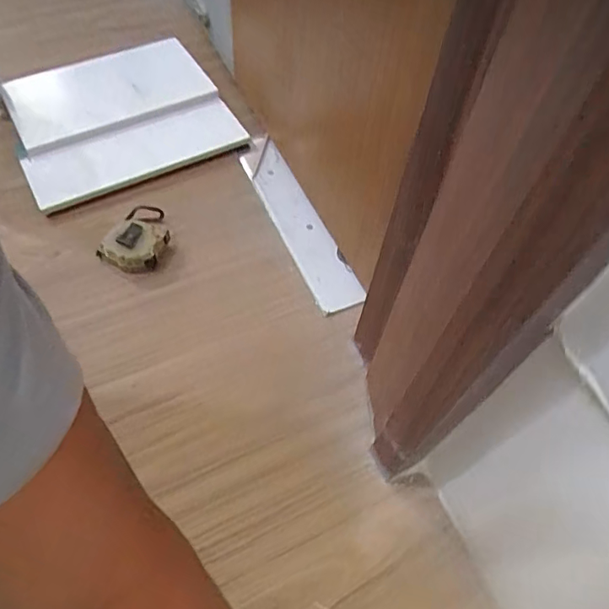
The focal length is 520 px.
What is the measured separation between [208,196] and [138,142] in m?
0.151

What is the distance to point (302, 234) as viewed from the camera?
2.194 feet

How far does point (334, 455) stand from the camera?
53.1 centimetres

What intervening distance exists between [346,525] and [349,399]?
126mm

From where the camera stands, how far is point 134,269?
61.4 cm

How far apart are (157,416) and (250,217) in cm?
28.2

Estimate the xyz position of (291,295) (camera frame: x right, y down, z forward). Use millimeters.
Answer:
(-16, -11, 626)

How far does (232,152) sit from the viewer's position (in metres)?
0.736

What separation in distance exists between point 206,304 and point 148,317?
67 mm

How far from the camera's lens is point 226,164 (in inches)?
28.23

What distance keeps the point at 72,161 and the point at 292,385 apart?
16.52 inches

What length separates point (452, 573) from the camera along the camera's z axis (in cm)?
47.7

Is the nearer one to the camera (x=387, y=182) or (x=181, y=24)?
(x=387, y=182)

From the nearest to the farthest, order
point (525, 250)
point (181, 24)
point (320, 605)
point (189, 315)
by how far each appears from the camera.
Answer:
point (525, 250) < point (320, 605) < point (189, 315) < point (181, 24)

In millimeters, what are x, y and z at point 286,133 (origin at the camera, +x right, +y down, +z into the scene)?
(-25, -236, 720)

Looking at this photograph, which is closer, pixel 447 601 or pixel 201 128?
pixel 447 601

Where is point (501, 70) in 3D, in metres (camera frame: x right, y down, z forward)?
(0.095, -0.112, 0.251)

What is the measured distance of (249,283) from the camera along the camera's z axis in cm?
63.1

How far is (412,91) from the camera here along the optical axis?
0.386m

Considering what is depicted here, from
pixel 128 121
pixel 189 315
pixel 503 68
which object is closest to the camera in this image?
pixel 503 68

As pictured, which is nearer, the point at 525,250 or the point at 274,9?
the point at 525,250

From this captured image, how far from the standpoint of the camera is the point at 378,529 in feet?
1.625

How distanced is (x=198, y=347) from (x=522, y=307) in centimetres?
41.9
